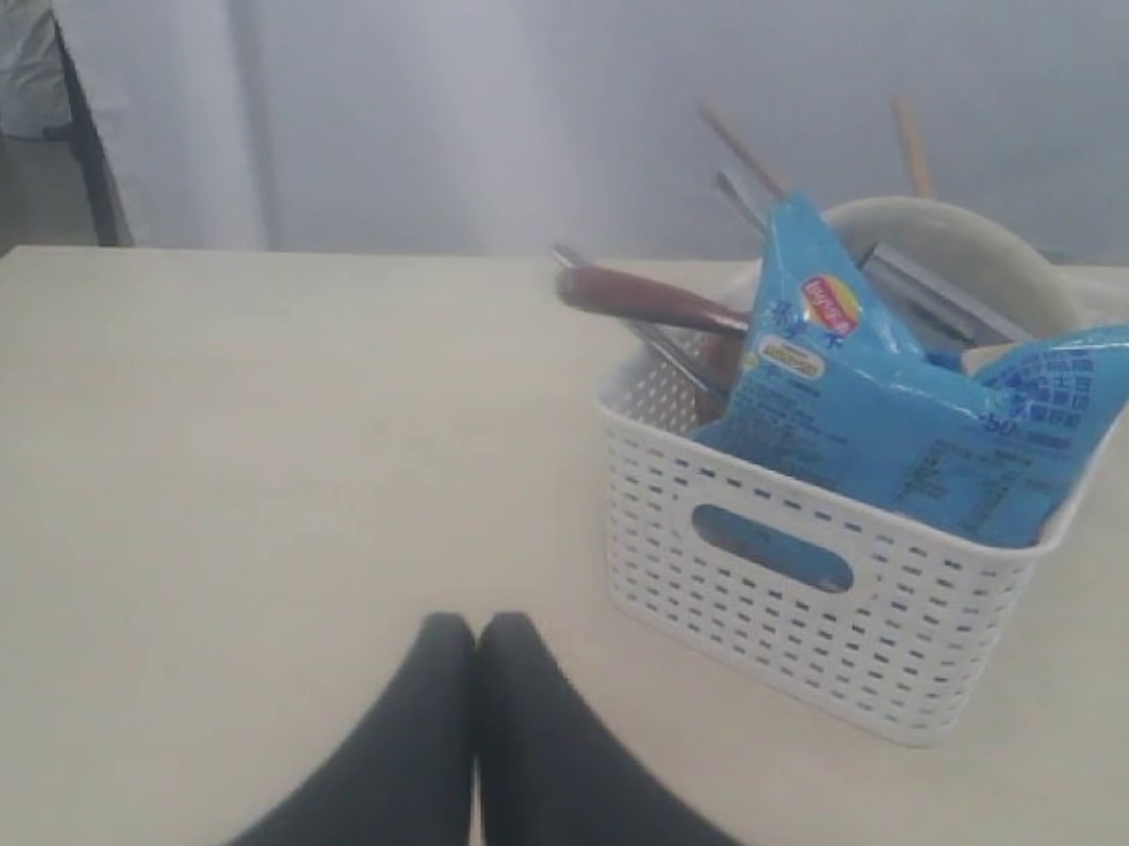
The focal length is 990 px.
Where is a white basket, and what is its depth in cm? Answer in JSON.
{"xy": [887, 655], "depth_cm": 32.1}
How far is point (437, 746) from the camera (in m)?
0.084
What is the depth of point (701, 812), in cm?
32.1
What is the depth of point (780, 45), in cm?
89.5
